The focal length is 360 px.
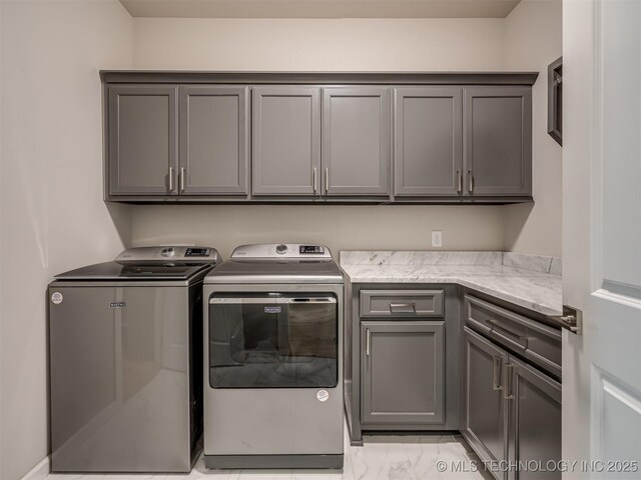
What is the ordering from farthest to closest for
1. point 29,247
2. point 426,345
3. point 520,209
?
point 520,209
point 426,345
point 29,247

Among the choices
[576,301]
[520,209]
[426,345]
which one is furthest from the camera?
[520,209]

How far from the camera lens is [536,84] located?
2.26 m

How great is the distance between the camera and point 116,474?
180cm

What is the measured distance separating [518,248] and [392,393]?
1317mm

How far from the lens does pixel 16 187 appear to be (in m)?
1.60

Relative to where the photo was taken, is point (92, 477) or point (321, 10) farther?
point (321, 10)

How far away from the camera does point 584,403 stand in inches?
34.5

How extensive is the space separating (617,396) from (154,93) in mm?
2559

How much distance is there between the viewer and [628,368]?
73cm

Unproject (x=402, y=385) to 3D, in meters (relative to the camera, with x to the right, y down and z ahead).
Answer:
(0.45, 0.80, 2.01)

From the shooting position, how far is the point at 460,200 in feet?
7.66

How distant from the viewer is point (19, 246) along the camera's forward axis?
5.28 feet

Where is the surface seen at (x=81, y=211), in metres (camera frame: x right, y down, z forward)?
(-1.34, -0.16, 2.04)

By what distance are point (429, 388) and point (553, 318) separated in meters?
1.25

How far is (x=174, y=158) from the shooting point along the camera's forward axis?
7.48 ft

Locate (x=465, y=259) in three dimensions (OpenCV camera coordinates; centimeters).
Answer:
(103, 14, 260)

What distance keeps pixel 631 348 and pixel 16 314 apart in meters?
2.14

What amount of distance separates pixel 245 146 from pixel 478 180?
1487 mm

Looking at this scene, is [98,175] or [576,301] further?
[98,175]

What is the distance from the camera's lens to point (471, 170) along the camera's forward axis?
231 cm

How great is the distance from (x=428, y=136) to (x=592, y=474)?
189cm
